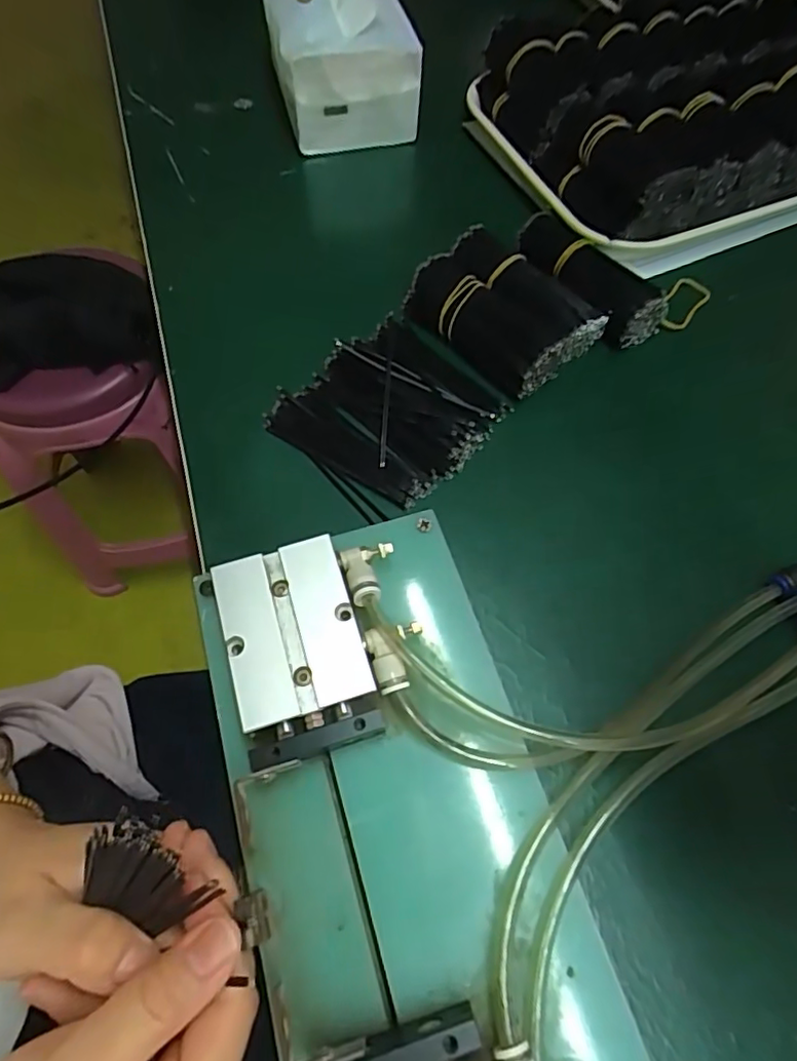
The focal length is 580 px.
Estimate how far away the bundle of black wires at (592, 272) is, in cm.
37.0
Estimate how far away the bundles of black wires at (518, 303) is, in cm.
35.5
